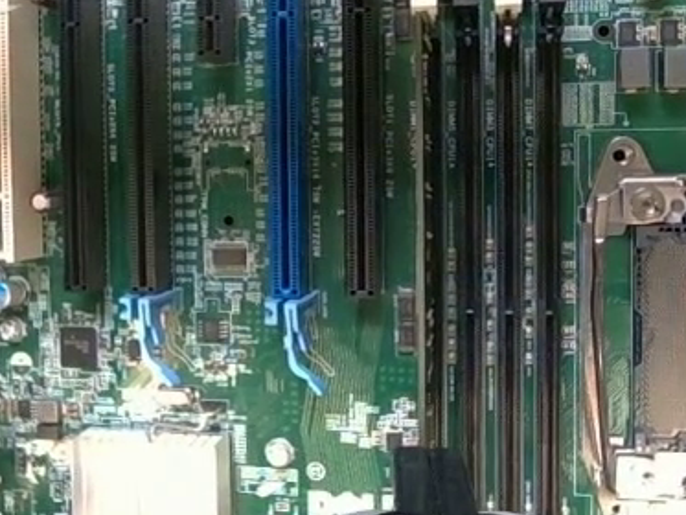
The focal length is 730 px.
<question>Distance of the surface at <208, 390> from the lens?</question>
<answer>~215 mm</answer>
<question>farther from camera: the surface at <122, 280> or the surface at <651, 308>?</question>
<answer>the surface at <122, 280></answer>
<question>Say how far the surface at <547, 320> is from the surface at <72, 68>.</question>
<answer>~148 mm</answer>
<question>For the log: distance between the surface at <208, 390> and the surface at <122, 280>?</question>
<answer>~41 mm</answer>
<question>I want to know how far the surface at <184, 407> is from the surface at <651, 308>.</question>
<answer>~133 mm</answer>
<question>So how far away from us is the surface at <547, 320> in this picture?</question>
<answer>~191 mm</answer>
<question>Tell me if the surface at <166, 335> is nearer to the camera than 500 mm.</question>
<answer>yes</answer>
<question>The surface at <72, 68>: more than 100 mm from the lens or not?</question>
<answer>yes</answer>
